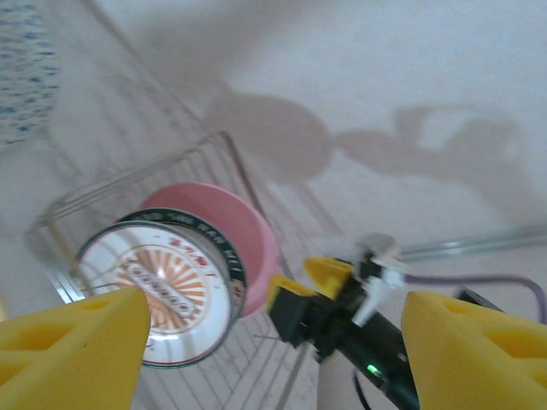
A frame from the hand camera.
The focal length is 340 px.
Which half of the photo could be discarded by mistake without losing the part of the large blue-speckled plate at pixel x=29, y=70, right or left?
right

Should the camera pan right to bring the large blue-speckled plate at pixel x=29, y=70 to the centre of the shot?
no

